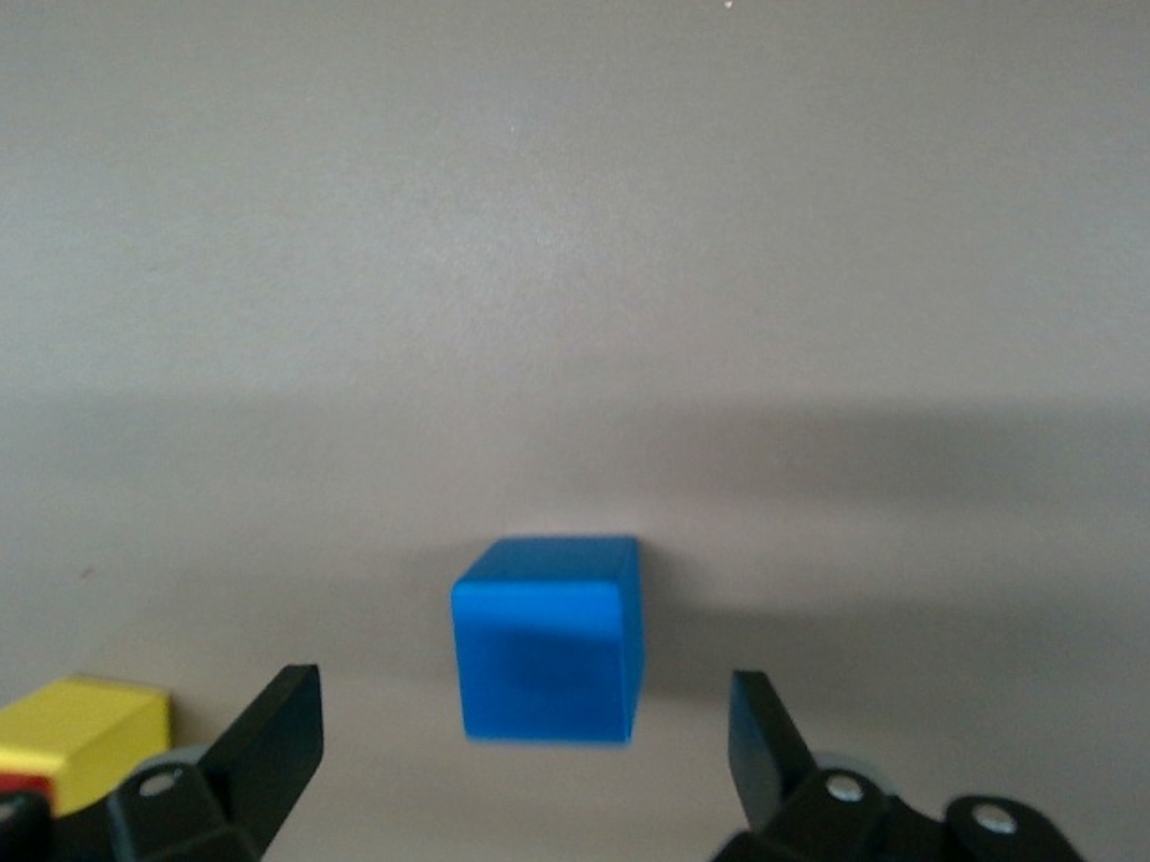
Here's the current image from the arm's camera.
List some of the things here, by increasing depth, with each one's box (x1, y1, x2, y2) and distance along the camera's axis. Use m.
1. blue cube: [451, 537, 643, 743]; 0.195 m
2. yellow block: [0, 677, 171, 815]; 0.249 m

